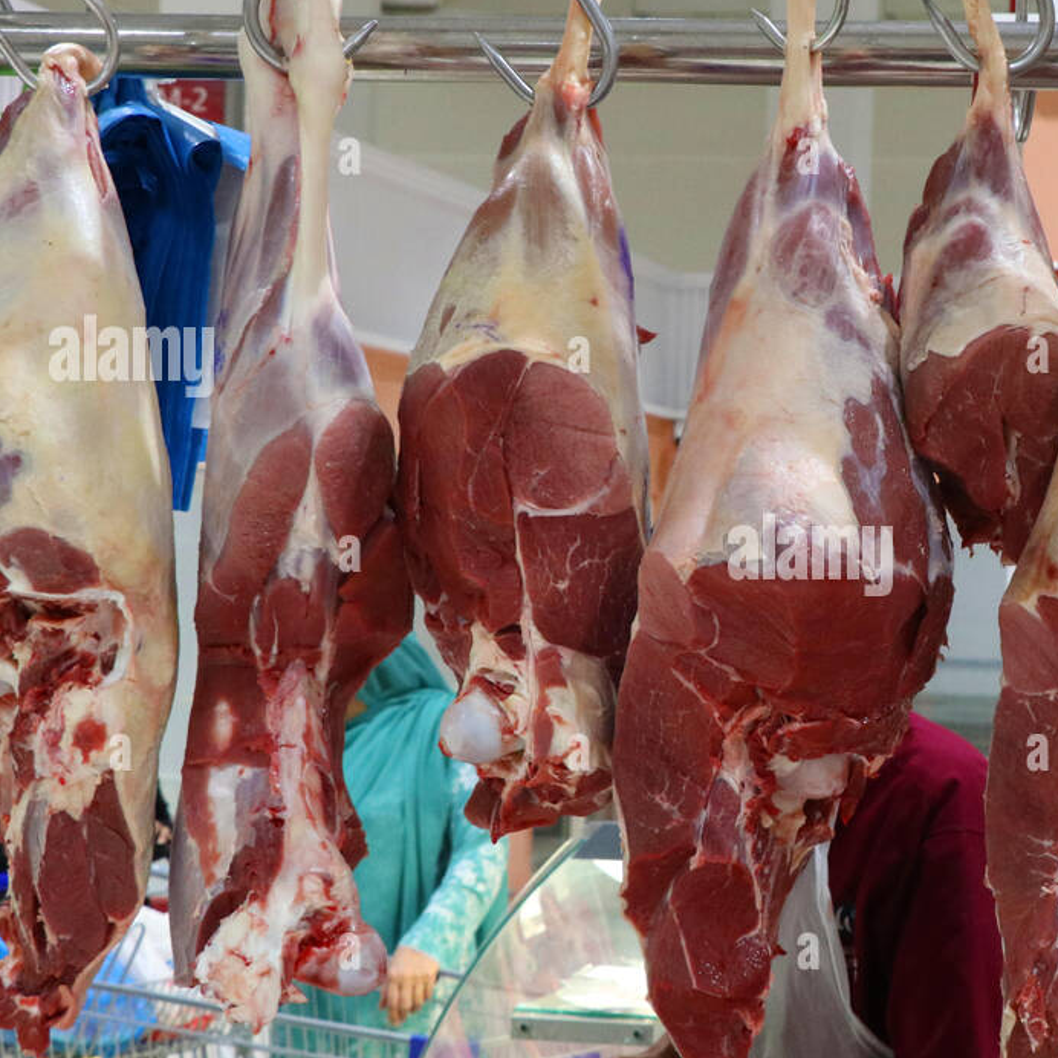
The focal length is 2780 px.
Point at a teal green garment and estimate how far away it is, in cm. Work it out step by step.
Pixel: (413, 838)
Edge pixels: (405, 639), (425, 1032)
Size in the image = sqrt((425 - 405)^2 + (1032 - 639)^2) = 394 px
True size ≈ 61.3 cm
Distance from the camera = focal length * true size / size in the image = 2780 * 61.3 / 394 = 432.5 cm
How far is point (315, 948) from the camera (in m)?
2.137
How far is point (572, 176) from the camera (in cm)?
216.6
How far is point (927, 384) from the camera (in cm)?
210.7
